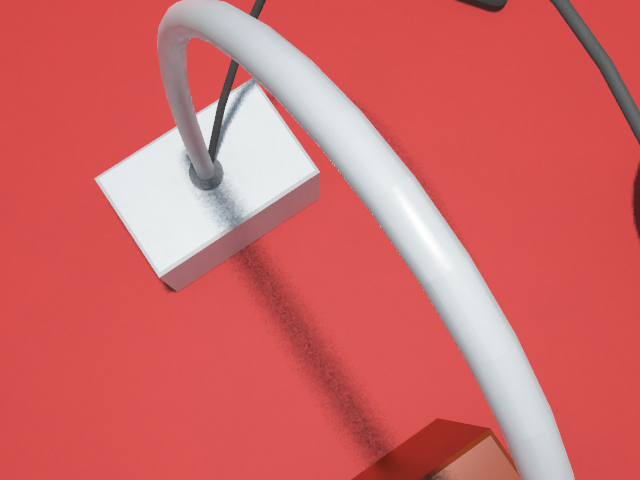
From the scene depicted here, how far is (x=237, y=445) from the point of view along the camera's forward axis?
498 mm

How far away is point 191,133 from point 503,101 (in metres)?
0.237

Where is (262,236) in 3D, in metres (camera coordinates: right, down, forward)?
(-0.036, -0.002, 0.521)

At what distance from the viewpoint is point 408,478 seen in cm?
36.9

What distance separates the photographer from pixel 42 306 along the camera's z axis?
512 millimetres

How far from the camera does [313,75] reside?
15.5cm

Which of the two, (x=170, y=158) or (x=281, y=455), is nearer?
(x=170, y=158)

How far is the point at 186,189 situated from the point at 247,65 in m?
0.295

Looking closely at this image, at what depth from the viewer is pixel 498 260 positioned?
520 millimetres

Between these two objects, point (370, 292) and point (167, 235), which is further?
point (370, 292)

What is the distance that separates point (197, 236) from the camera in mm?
452

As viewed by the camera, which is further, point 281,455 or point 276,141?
point 281,455

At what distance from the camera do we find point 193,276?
501 mm

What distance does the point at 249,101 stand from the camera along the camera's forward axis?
1.531 feet

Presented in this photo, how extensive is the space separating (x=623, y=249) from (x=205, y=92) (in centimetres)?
28.4

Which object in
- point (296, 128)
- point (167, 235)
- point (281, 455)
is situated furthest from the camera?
point (296, 128)

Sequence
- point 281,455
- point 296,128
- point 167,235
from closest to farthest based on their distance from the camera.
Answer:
1. point 167,235
2. point 281,455
3. point 296,128

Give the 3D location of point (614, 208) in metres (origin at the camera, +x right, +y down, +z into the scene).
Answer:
(0.186, -0.020, 0.527)

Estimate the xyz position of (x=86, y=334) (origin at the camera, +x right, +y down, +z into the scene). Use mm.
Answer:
(-143, 58, 509)

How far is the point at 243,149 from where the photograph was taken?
1.515ft

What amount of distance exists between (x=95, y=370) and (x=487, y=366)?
40.1 centimetres

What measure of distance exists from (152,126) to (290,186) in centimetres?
12.6

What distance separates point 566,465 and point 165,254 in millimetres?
321
